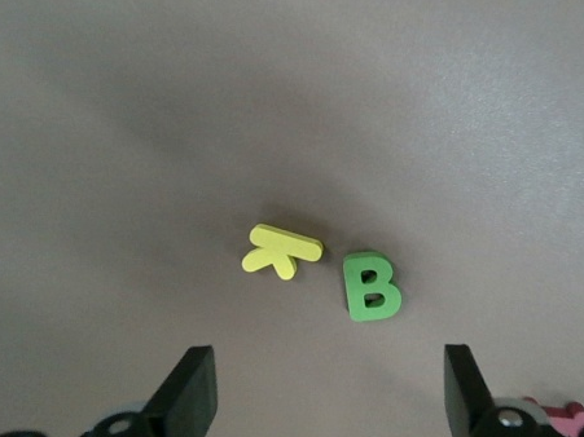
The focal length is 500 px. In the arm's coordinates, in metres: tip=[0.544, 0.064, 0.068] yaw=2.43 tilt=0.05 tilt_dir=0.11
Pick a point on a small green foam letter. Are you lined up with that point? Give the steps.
Small green foam letter: pixel (373, 295)
Going straight down, the gripper lands at: (342, 287)
Gap right in the picture ≈ 0.014 m
Gap up in the picture ≈ -0.006 m
Picture right, in the arm's axes = (cos(yaw), sin(yaw)) = (cos(2.43), sin(2.43)) = (-0.757, 0.653)
Picture up, in the arm's axes = (-sin(yaw), cos(yaw)) = (-0.653, -0.757)
Move = gap right · picture right + gap up · picture up = 0.014 · (-0.757, 0.653) + (-0.006) · (-0.653, -0.757) = (-0.007, 0.014) m
Target = tip + move = (0.544, 0.064) + (-0.007, 0.014) = (0.537, 0.078) m
Distance to move = √((-0.007)² + 0.014²) = 0.016 m
Lined up (within 0.02 m)? 0.016 < 0.02, so yes
